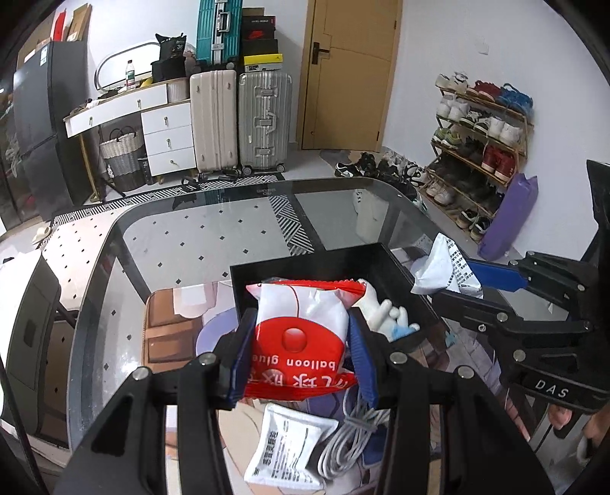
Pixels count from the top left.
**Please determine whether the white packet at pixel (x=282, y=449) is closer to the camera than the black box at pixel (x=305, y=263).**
Yes.

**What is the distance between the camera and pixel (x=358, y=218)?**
About 517 millimeters.

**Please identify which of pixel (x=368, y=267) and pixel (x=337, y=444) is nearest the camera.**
Pixel (x=337, y=444).

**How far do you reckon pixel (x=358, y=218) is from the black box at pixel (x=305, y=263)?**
About 314 millimeters.

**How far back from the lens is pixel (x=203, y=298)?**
About 267 millimeters.

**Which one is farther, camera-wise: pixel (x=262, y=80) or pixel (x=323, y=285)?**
Pixel (x=262, y=80).

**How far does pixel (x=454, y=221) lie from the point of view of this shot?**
About 1323 millimeters.

